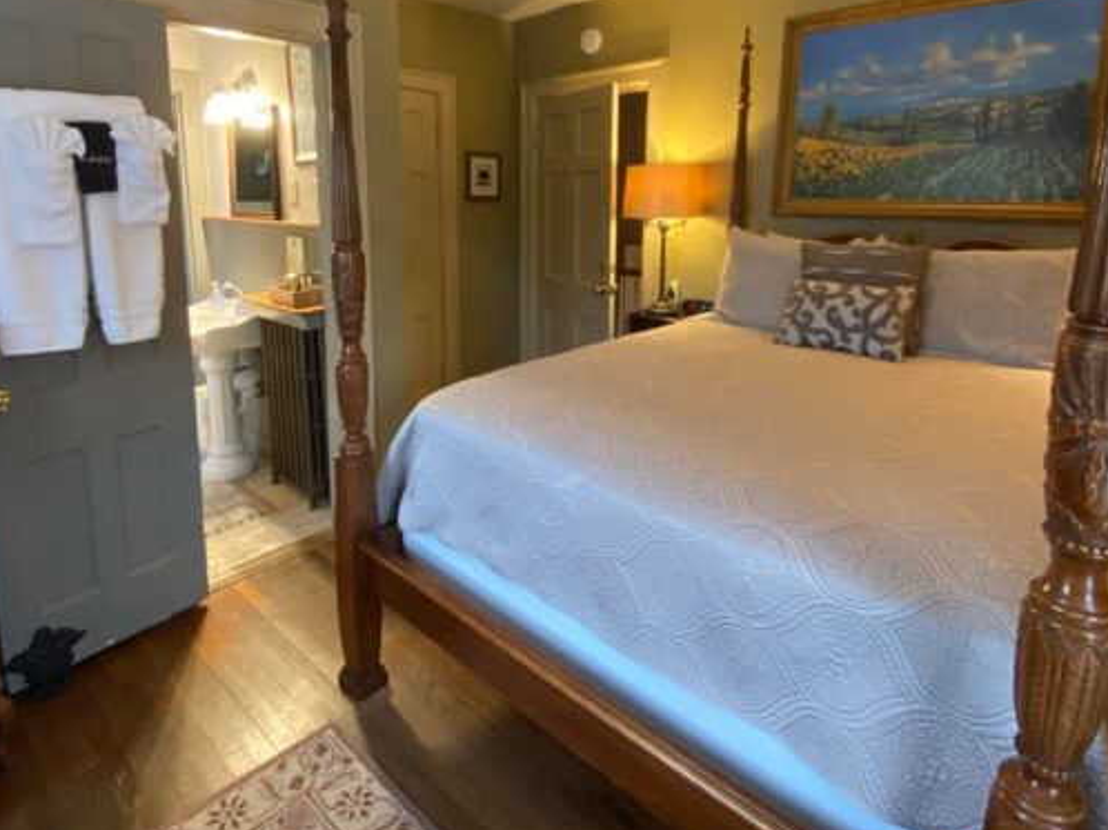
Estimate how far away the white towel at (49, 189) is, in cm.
180.5
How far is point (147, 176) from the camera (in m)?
2.000
